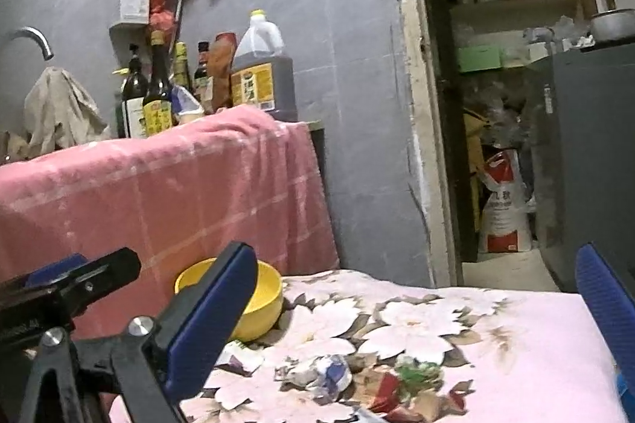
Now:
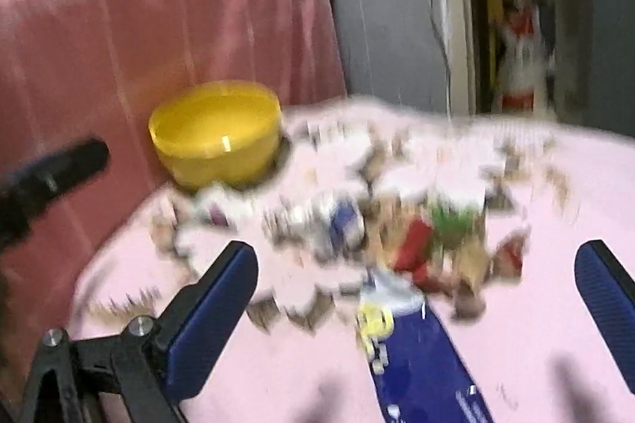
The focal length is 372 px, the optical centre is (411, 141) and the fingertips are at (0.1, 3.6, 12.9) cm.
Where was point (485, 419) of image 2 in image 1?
out of view
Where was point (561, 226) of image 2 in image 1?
[499, 375]
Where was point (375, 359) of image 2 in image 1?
out of view
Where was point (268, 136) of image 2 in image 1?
[273, 302]
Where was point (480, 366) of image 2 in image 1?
out of view
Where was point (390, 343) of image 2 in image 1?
out of view
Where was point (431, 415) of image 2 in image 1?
out of view
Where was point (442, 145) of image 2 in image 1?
[412, 314]
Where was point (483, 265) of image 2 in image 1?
[436, 404]
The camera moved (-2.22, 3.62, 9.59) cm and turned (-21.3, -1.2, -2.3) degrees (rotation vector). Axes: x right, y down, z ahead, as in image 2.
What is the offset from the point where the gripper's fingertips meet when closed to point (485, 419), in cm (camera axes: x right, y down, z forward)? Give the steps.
Match in image 1: out of view, so can't triangulate
Estimated depth ≈ 12.4 cm
Right of the camera ≈ 3.2 cm
Down from the camera ≈ 11.9 cm
From the fingertips = (right, down, depth) - fingertips = (3.2, 11.9, 12.4) - (0.1, 3.6, 12.9) = (3.1, 8.3, -0.5) cm
Between the fingers? no
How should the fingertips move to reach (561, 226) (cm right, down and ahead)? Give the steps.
Match in image 1: (499, 375)
Lens distortion: noticeable, but triangulation still works here
With the camera's turn undone = (499, 375) rotated by (21.3, 1.2, 2.3) degrees = (489, 216)
Shift in x = 489 - 561 = -72 px
Pixels from centre = 489 - 411 = 78 px
Depth = (focal length · move right - pixels from centre · move ahead) / shift = (372 · (-2.22) - 78 · 9.59) / (-72) = (-825.84 - 748.02) / (-72) = -1573.86 / (-72) = 21.9 cm
Right of the camera ≈ 9.5 cm
Down from the camera ≈ 5.4 cm
From the fingertips = (right, down, depth) - fingertips = (9.5, 5.4, 21.9) - (0.1, 3.6, 12.9) = (9.4, 1.8, 9.0) cm
Between the fingers? no
